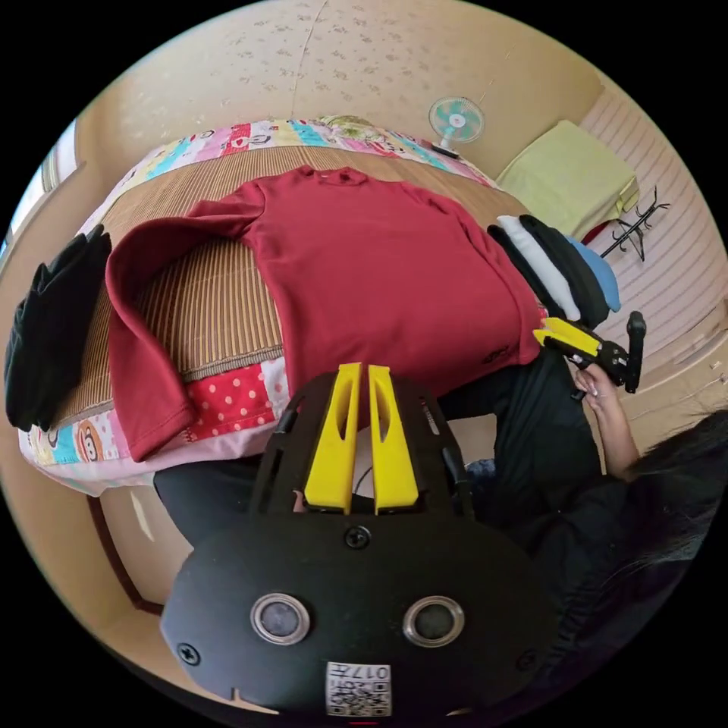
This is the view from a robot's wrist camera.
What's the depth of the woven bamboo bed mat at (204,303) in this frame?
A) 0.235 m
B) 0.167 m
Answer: A)
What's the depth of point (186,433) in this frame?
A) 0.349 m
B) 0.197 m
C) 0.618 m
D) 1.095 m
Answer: B)
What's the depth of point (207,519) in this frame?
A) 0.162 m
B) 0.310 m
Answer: A)
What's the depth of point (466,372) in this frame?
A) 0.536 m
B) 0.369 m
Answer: B)
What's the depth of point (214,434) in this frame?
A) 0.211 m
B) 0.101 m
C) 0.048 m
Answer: A)
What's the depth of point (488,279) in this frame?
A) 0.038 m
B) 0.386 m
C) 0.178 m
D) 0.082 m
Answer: B)
